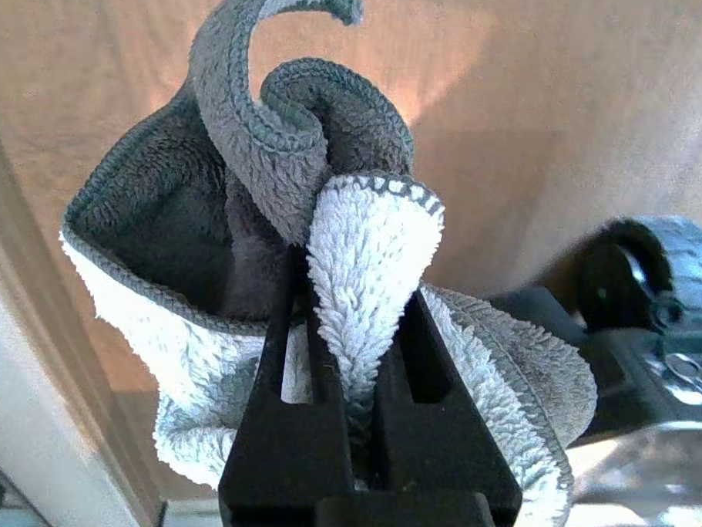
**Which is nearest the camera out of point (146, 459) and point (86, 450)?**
Point (86, 450), by the look of it.

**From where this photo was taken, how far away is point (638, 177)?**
It's about 51.8cm away.

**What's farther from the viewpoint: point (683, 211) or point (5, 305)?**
I think point (683, 211).

